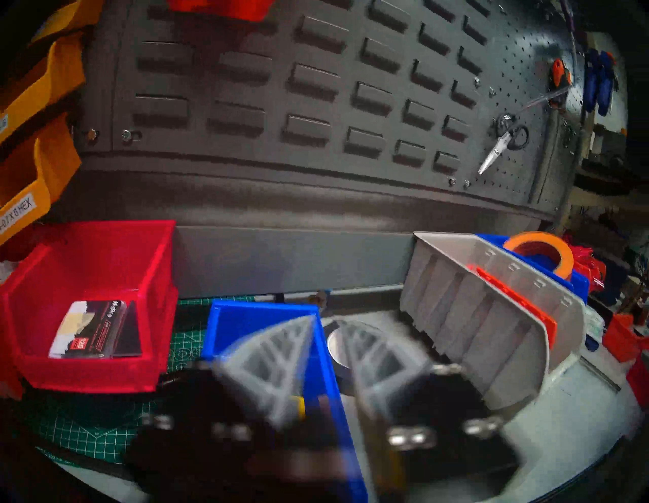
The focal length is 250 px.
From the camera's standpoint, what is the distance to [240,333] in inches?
9.67

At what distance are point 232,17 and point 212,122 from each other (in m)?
0.096

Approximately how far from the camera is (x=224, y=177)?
0.253 metres

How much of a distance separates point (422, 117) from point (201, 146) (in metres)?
0.268

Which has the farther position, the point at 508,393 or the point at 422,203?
the point at 422,203

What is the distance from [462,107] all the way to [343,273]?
29.3 cm

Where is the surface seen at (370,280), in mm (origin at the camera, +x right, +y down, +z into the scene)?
(66, 40, 349)

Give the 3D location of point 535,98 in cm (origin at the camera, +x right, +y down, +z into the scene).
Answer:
(39.7, -29.0, 36.7)

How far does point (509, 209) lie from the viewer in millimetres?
467

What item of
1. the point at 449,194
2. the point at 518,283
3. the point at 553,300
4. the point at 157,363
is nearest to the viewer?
the point at 157,363

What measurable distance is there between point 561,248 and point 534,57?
1.158 ft

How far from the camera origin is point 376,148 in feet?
0.967

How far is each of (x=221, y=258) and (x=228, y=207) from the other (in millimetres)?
100

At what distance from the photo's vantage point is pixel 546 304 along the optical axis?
284mm

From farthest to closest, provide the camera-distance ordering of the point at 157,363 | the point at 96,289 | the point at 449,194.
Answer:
the point at 449,194 → the point at 96,289 → the point at 157,363

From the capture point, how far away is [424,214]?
439mm

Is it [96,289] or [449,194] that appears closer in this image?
[96,289]

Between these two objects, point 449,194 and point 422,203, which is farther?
point 422,203

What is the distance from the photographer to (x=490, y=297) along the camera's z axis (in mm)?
243

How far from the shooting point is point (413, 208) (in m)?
0.427

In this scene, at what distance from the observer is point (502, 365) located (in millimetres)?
229

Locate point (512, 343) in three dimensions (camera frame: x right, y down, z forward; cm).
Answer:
(18.7, 9.0, 21.8)

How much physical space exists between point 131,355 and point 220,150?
0.644 ft
